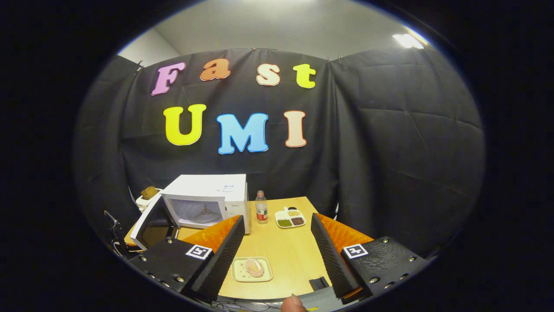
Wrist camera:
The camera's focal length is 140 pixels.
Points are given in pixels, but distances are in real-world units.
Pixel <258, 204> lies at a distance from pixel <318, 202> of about 63 centimetres.
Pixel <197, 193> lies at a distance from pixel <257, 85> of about 85 centimetres.
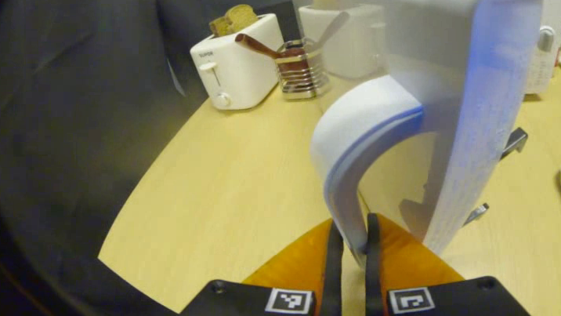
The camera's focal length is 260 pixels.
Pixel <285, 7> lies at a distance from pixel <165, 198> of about 72 centimetres.
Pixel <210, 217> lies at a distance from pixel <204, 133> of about 23 centimetres.
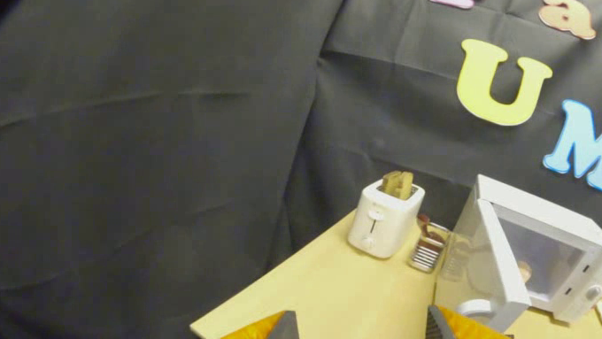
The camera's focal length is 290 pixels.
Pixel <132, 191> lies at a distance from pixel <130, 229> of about 11 centimetres.
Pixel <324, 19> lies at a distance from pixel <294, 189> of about 80 centimetres.
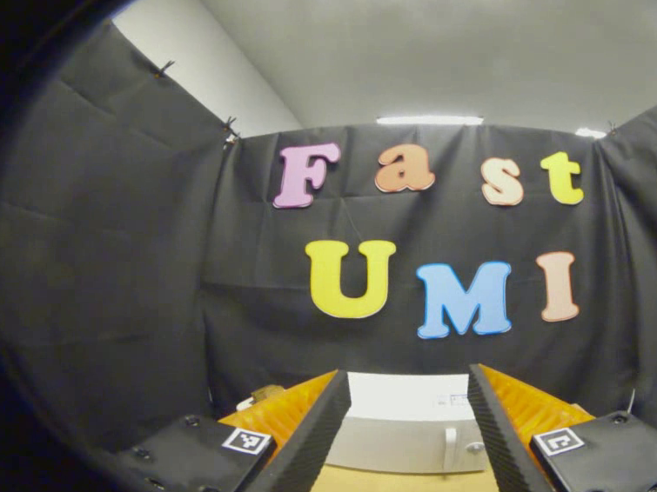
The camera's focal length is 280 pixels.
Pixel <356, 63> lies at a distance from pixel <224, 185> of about 210 centimetres.
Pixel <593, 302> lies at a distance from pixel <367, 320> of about 97 centimetres.
